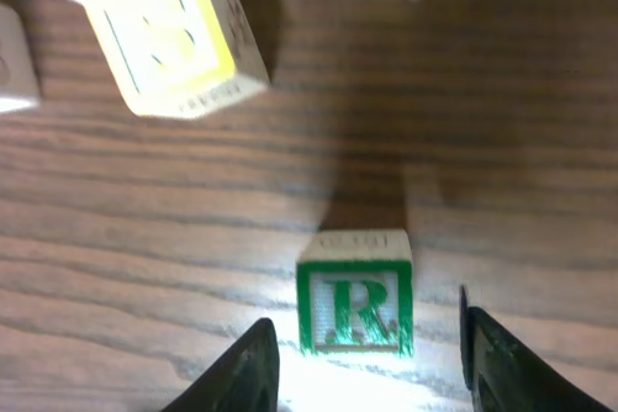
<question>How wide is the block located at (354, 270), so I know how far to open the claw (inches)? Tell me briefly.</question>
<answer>Side to side, the width of the block located at (354, 270) is about 1.2 inches.</answer>
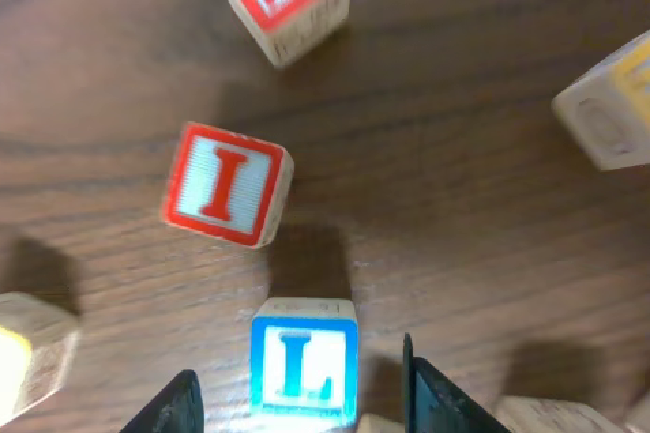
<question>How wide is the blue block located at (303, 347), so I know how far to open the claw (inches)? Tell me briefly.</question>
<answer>Side to side, the width of the blue block located at (303, 347) is about 1.2 inches.</answer>
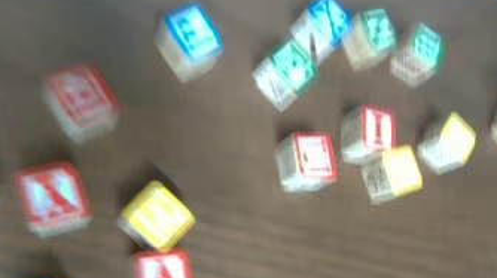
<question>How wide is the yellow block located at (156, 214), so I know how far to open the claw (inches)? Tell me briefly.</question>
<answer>Side to side, the width of the yellow block located at (156, 214) is about 1.4 inches.</answer>
